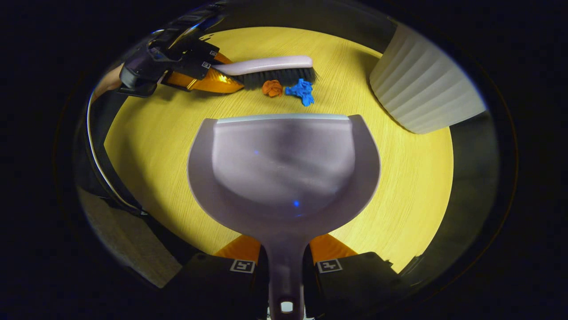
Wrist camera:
How far is the dustpan at pixel <284, 169> from me, looking through this camera? Roughly is fine. -> 7 in
Find an orange wad. Give the pixel, then the depth in inches. -> <272, 88>, 8 in
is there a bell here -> no
